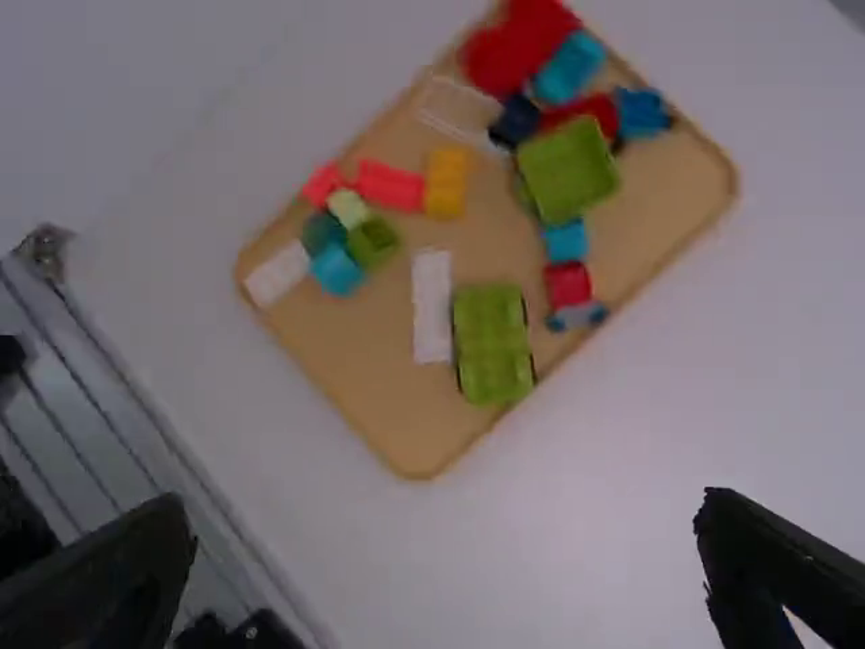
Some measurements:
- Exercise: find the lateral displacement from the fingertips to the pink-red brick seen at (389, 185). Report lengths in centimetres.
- That's 4.7cm to the left.
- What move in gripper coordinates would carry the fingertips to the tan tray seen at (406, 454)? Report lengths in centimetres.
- It's 3.3cm to the left, 22.3cm down and 28.9cm forward.
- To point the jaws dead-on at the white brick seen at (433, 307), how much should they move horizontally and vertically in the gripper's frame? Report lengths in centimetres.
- Go 1.0cm to the left and 10.9cm down.
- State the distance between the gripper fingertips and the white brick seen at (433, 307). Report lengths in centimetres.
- 36.1cm in a straight line.
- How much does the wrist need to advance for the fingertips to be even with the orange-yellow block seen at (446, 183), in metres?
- About 0.381m along the axis.
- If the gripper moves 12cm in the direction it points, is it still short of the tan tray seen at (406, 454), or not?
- yes
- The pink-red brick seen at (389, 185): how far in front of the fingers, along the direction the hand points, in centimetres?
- Roughly 39.4cm.
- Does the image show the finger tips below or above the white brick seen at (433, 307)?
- The finger tips appear below the white brick seen at (433, 307) in the image.
